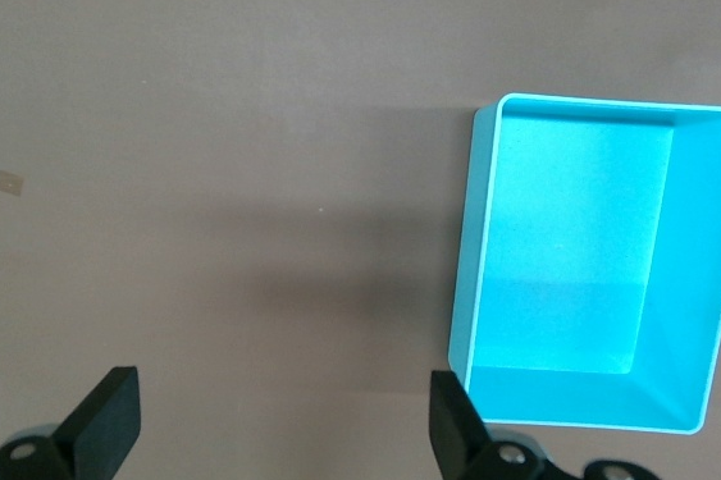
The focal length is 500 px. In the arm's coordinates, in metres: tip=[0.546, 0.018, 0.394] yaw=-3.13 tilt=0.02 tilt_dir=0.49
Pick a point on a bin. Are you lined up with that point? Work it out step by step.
Bin: pixel (474, 278)
Spot straight below the gripper: (315, 211)
Offset right in the picture ≈ 0.157 m
Offset up in the picture ≈ -0.058 m
Picture right, in the arm's axes = (cos(yaw), sin(yaw)) = (cos(-3.13), sin(-3.13)) = (-1.000, -0.012)
Picture up, in the arm's axes = (-sin(yaw), cos(yaw)) = (0.012, -1.000)
Move = offset right × picture right + offset up × picture up = 0.157 × (-1.000, -0.012) + (-0.058) × (0.012, -1.000) = (-0.158, 0.056) m
Target = tip + move = (0.546, 0.018) + (-0.158, 0.056) = (0.388, 0.074) m
Distance to move = √((-0.158)² + 0.056²) = 0.168 m
Lined up (within 0.02 m)? 0.168 ≥ 0.02, so no
